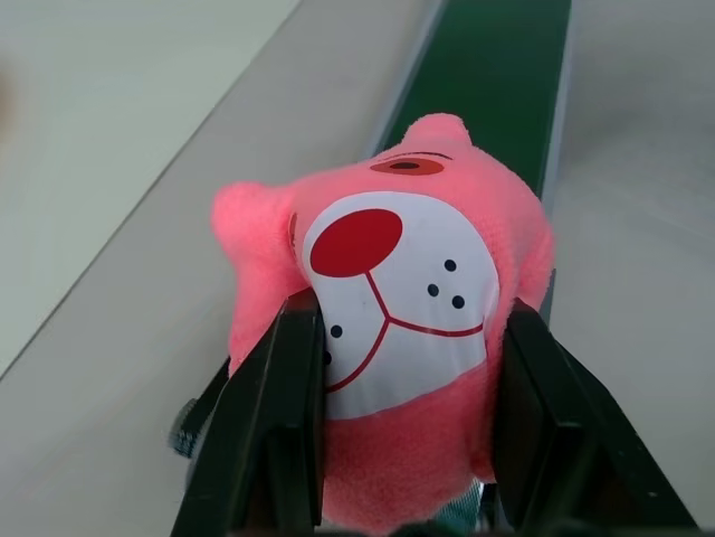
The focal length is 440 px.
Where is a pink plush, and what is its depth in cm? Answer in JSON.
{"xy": [418, 241], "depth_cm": 7.9}
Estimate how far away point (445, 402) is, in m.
0.074
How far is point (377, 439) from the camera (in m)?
0.075
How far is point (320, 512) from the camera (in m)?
0.070
